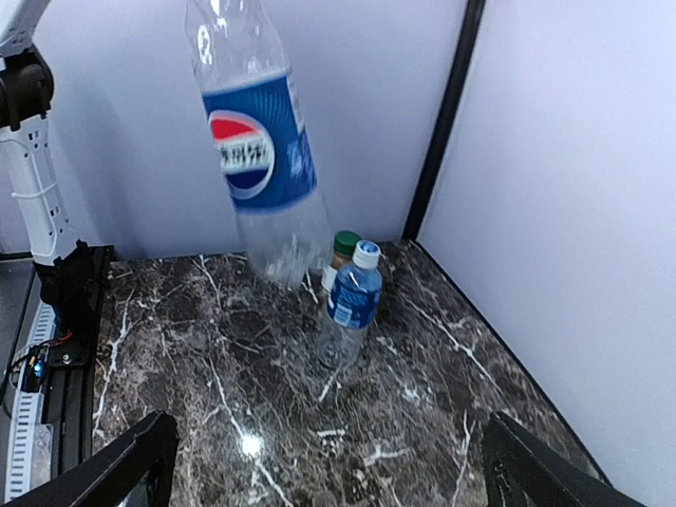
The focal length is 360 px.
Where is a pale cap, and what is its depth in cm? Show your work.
Pixel: (365, 254)
Opposite edges: (363, 268), (370, 241)
Span in pixels = sqrt((370 - 363)^2 + (268 - 241)^2) = 28 px
True span: about 3.6 cm
Distance = focal length * true span / span in pixels = 360 * 3.6 / 28 = 46.3 cm
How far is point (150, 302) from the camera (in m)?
0.571
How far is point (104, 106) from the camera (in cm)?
51.4
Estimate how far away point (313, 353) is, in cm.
55.6
